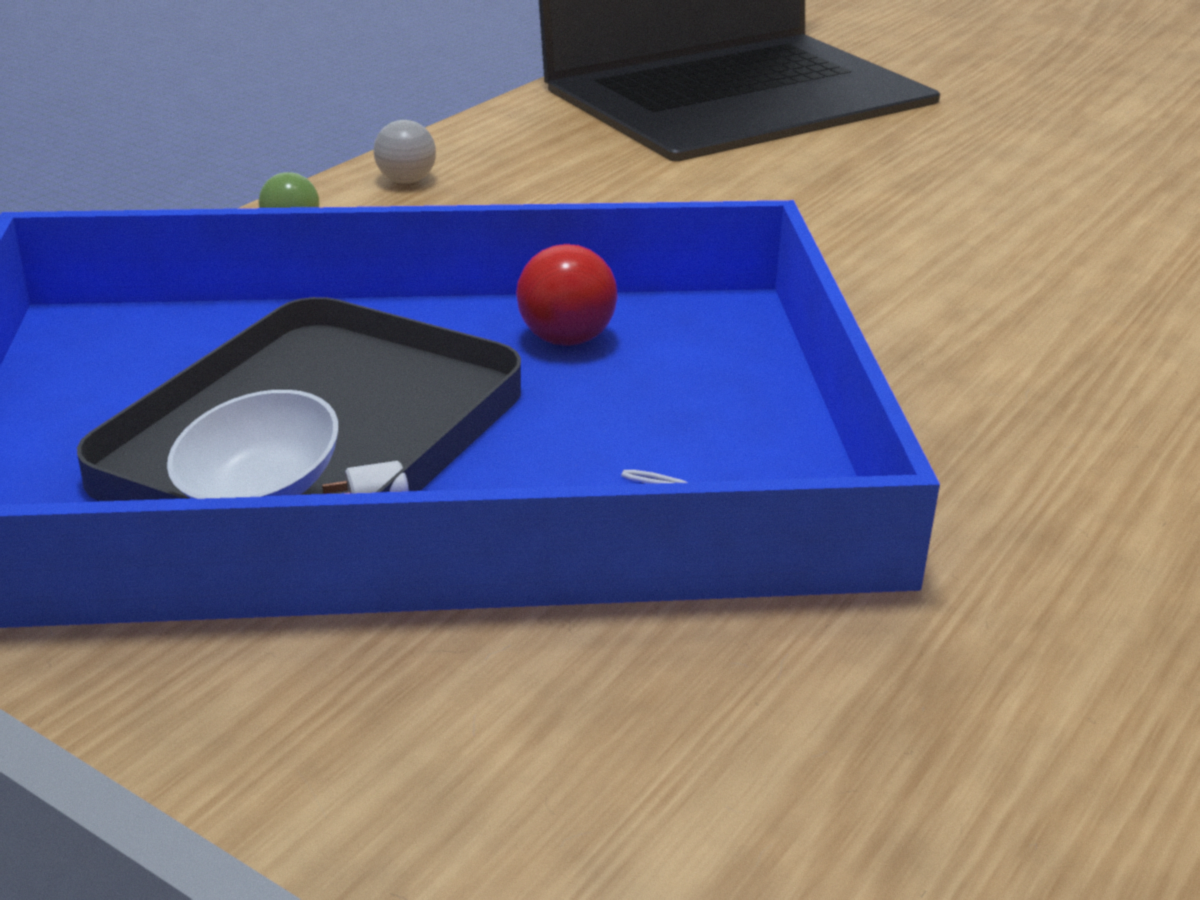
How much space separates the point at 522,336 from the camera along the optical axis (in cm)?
112.5

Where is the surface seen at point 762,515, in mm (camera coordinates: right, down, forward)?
(91, 37, 838)

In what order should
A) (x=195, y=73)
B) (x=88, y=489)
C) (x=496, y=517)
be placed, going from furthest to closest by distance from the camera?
1. (x=195, y=73)
2. (x=88, y=489)
3. (x=496, y=517)

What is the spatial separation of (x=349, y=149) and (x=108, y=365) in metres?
2.77

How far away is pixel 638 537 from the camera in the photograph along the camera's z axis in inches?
33.01

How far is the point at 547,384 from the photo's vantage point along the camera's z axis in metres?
1.06

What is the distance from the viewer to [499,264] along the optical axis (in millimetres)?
1168

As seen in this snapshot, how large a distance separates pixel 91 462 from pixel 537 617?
31.8cm

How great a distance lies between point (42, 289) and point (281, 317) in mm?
196

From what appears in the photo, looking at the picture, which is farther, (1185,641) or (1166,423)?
(1166,423)

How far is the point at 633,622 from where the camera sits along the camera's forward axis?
0.85m

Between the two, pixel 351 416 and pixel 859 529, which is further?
pixel 351 416

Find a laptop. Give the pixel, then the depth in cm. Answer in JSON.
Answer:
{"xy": [710, 72], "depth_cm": 162.2}

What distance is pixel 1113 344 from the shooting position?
3.755ft

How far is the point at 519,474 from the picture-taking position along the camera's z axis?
38.06 inches

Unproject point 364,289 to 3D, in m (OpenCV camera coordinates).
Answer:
(-0.183, -0.125, 1.168)

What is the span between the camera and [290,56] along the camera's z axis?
433.9 centimetres

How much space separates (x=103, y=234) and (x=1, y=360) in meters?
0.12
